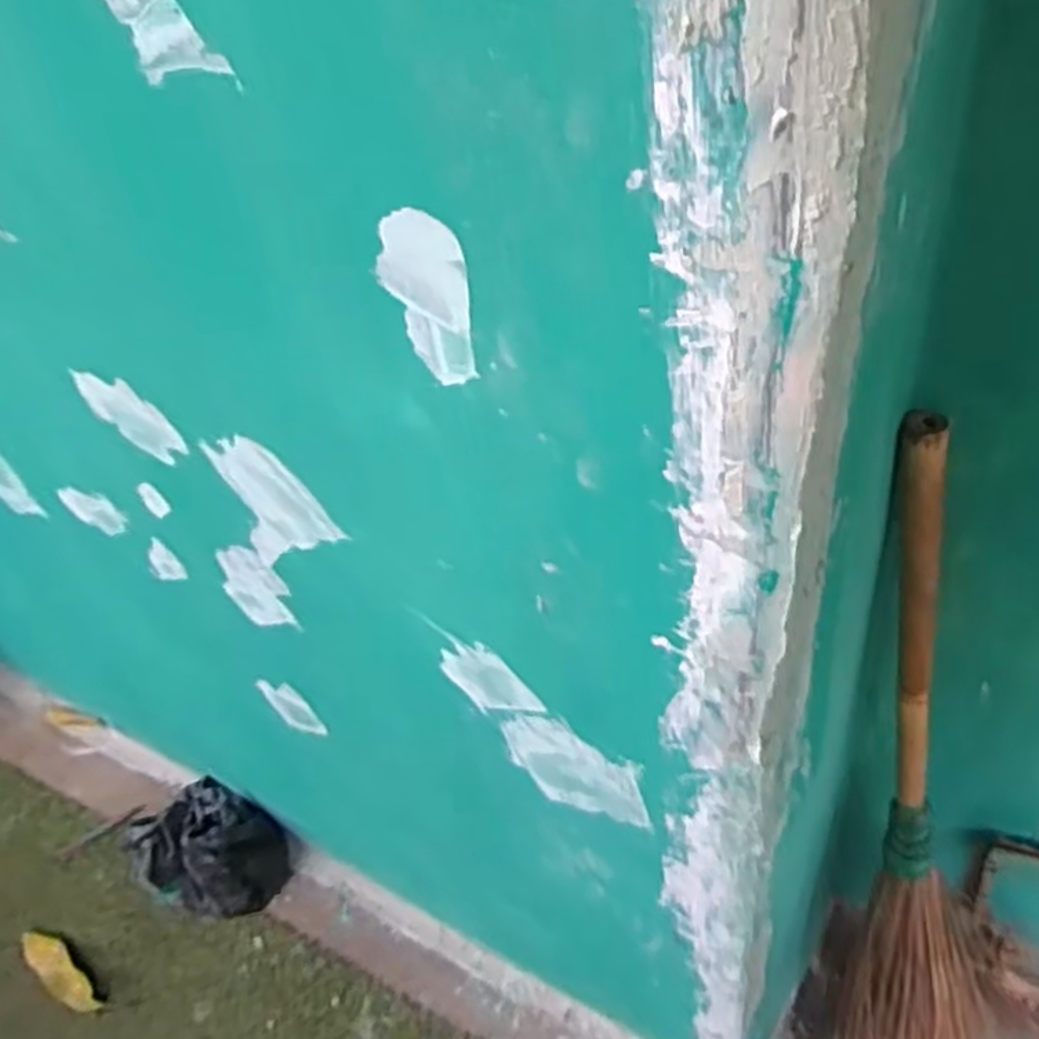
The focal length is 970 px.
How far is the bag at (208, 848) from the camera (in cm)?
140.9
